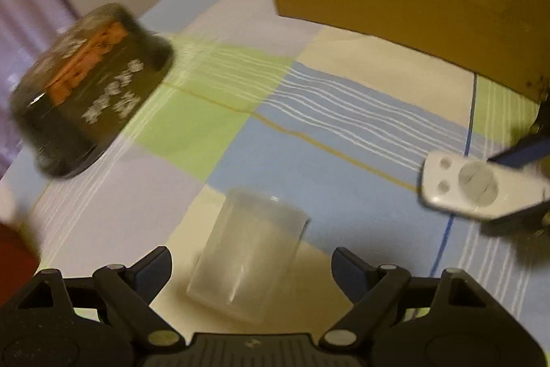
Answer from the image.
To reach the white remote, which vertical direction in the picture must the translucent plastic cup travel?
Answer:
up
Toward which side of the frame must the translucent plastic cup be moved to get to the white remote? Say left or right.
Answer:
right
